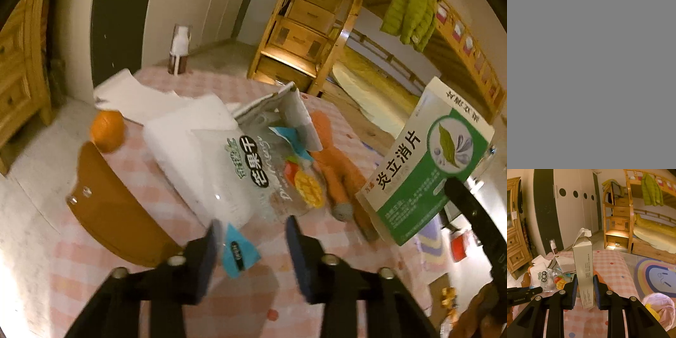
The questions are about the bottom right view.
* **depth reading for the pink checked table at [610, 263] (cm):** 36
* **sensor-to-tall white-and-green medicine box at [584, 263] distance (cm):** 11
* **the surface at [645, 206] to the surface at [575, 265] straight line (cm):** 278
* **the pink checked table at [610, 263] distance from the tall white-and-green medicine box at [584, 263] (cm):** 27
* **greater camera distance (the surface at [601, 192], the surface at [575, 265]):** surface at [601, 192]
